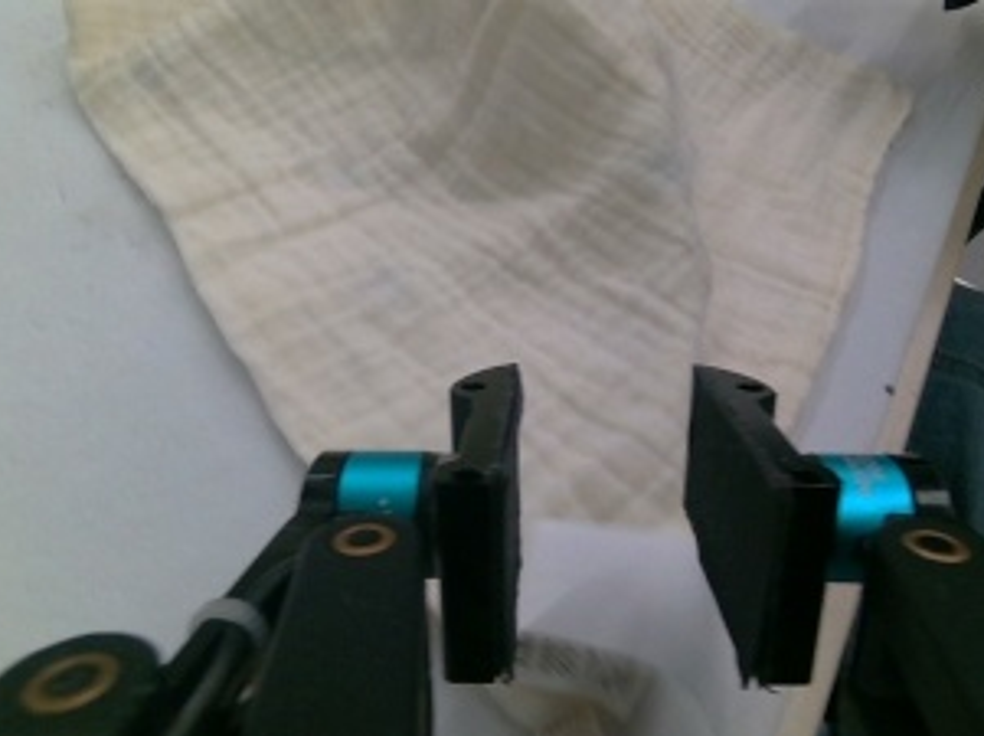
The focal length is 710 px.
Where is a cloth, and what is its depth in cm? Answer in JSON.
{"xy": [465, 184], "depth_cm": 21.8}
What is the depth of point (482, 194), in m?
0.216
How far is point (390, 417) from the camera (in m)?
0.167
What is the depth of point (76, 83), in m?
0.225
